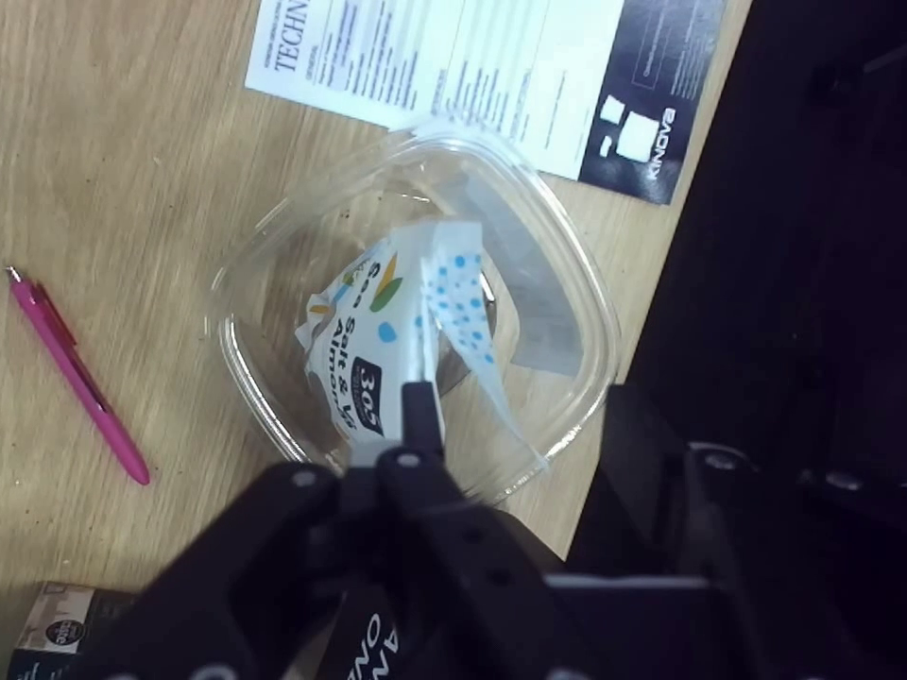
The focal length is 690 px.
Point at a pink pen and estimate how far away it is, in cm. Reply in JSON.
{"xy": [30, 296], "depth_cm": 36.4}
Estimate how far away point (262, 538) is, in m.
0.10
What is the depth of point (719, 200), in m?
1.34
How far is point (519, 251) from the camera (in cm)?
40.7
